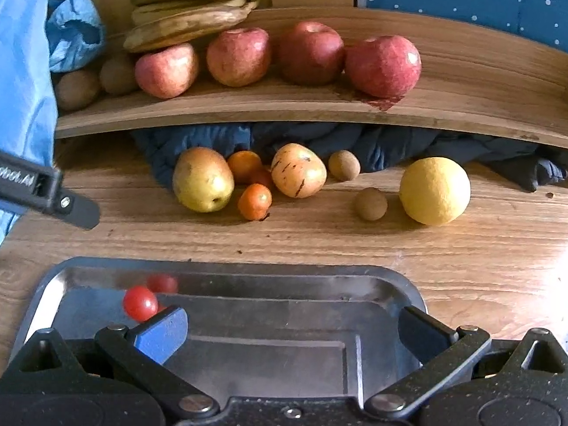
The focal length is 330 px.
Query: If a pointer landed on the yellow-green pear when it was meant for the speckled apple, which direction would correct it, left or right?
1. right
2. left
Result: 1
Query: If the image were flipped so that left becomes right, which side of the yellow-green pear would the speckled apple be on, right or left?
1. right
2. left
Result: 2
